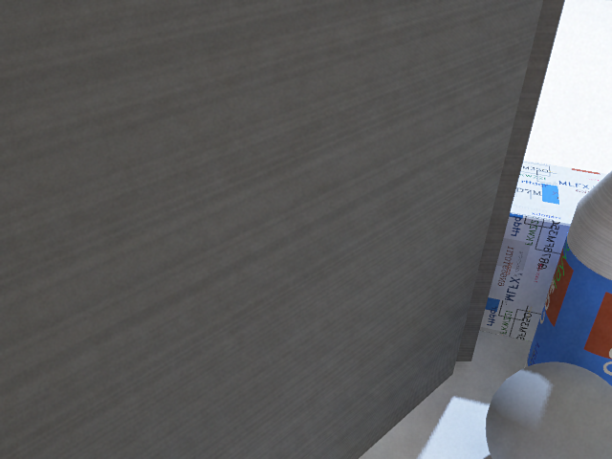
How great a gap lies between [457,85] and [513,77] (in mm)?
39

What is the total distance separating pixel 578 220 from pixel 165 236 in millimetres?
187

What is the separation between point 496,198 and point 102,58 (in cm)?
20.1

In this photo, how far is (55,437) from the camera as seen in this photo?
0.470ft

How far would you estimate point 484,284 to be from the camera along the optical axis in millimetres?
302

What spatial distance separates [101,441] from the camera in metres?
0.155

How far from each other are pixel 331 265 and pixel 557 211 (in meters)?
0.166

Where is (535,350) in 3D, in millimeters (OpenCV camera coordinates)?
(107, 56, 302)

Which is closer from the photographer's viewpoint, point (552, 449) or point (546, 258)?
point (552, 449)

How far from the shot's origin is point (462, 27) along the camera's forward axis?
0.637 feet

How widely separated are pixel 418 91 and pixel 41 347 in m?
0.124

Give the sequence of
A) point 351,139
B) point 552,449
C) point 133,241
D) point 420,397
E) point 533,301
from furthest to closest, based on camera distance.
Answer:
1. point 533,301
2. point 420,397
3. point 552,449
4. point 351,139
5. point 133,241

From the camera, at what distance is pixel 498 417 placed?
0.835 feet

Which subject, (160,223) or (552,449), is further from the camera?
(552,449)

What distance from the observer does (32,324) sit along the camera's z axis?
0.126 meters

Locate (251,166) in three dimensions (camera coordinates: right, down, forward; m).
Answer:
(-0.013, -0.015, 0.153)

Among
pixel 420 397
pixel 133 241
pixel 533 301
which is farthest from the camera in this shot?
pixel 533 301

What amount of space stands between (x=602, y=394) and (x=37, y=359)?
205 mm

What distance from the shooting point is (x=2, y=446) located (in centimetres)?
13.3

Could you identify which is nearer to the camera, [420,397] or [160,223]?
[160,223]

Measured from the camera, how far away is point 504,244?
1.053 feet

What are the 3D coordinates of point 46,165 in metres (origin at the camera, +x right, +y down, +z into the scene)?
(-0.046, -0.011, 0.114)

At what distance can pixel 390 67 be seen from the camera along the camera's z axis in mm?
176
